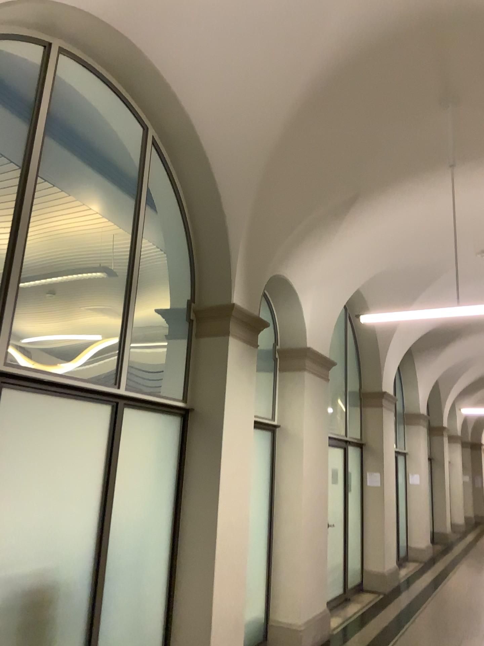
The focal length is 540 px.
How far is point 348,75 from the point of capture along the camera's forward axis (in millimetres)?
3963

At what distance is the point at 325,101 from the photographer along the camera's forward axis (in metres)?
4.12

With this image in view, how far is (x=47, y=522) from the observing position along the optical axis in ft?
10.0

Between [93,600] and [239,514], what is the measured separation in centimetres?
141

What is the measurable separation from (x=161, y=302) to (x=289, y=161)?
1590mm

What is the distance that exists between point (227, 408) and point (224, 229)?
148cm

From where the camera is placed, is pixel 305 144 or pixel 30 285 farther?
pixel 305 144

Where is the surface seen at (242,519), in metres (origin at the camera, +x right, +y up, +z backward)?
(0.01, -1.66, -4.38)

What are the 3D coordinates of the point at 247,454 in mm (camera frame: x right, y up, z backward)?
(51, -1171, -4547)

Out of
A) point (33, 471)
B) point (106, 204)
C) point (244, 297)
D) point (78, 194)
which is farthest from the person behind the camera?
point (244, 297)

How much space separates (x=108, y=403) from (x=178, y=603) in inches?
64.0

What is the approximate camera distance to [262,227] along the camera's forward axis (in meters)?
4.72

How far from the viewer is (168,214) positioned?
179 inches

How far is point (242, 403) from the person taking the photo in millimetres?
4535

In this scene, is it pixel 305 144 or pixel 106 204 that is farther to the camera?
pixel 305 144

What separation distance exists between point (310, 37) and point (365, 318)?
2.15 meters

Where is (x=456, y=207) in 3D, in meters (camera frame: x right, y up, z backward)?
(1.73, 0.88, -4.32)

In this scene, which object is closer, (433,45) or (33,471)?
(33,471)

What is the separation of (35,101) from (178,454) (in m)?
2.73

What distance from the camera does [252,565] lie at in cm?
462

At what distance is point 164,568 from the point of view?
3.99 meters

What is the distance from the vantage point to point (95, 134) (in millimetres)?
4547

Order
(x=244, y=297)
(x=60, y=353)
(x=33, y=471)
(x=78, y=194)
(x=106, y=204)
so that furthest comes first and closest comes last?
(x=244, y=297)
(x=106, y=204)
(x=78, y=194)
(x=60, y=353)
(x=33, y=471)
